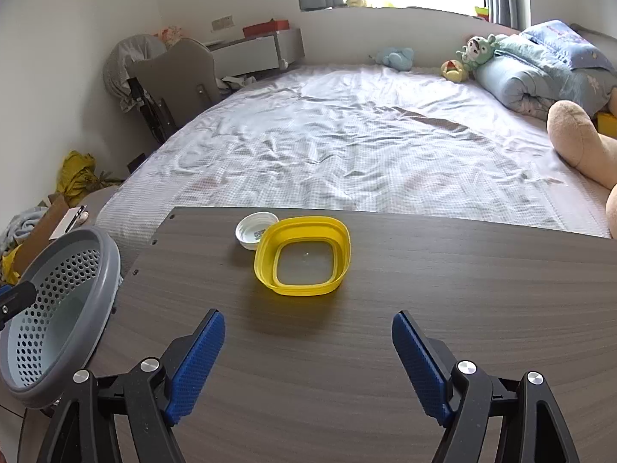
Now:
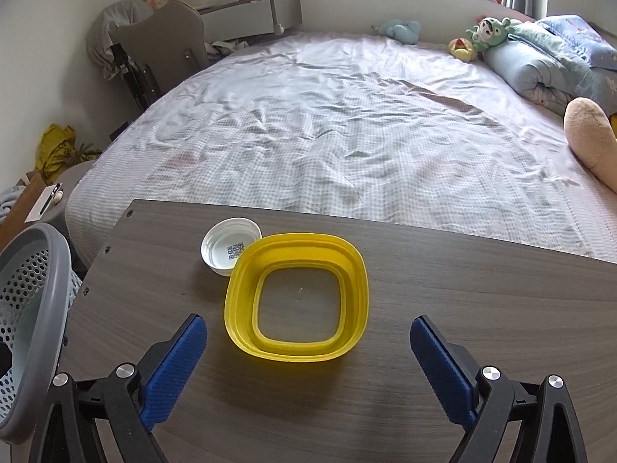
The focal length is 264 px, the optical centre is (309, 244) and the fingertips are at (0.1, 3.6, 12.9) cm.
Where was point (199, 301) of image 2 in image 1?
[233, 267]
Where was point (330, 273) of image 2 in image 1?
[327, 243]
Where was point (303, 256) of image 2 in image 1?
[308, 234]
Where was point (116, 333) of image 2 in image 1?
[165, 296]
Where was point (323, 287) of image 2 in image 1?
[322, 253]
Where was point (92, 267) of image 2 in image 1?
[140, 256]
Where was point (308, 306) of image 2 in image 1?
[311, 264]
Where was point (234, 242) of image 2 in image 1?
[259, 229]
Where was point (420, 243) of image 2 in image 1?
[400, 224]
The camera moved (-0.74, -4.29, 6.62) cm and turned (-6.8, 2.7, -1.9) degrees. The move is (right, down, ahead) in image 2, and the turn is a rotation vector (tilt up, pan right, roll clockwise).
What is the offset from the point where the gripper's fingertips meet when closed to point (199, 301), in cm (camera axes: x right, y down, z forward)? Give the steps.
Match in image 1: (233, 267)
Lens distortion: small
With the camera's turn undone = (233, 267) rotated by (6.8, -2.7, 1.9) degrees = (219, 233)
Disparity in y = 233 - 301 = -68 px
Pixels from centre = 233 - 244 = -11 px
Depth = (focal length · move down - pixels from centre · move ahead) / disparity = (264 · (-4.29) - (-11) · 6.62) / (-68) = (-1132.56 - (-72.82)) / (-68) = -1059.74 / (-68) = 15.6 cm
Right of the camera ≈ -7.1 cm
Down from the camera ≈ 3.7 cm
Offset = (right, down, depth) - fingertips = (-7.1, 3.7, 15.6) - (0.1, 3.6, 12.9) = (-7.2, 0.1, 2.7) cm
Between the fingers? no
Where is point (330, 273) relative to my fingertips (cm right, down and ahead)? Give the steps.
Match in image 1: (327, 243)
Lens distortion: small
With the camera's turn undone = (327, 243) rotated by (6.8, -2.7, 1.9) degrees = (315, 212)
Disparity in y = 212 - 273 = -61 px
Pixels from centre = 212 - 244 = -32 px
Depth = (focal length · move down - pixels from centre · move ahead) / disparity = (264 · (-4.29) - (-32) · 6.62) / (-61) = (-1132.56 - (-211.84)) / (-61) = -920.72 / (-61) = 15.1 cm
Right of the camera = (x - centre x) · depth / focal length = (330 - 309) · 15.1 / 264 = 1.2 cm
Down from the camera = (y - centre y) · depth / focal length = (273 - 244) · 15.1 / 264 = 1.7 cm
Offset = (right, down, depth) - fingertips = (1.2, 1.7, 15.1) - (0.1, 3.6, 12.9) = (1.1, -1.9, 2.2) cm
Between the fingers? no
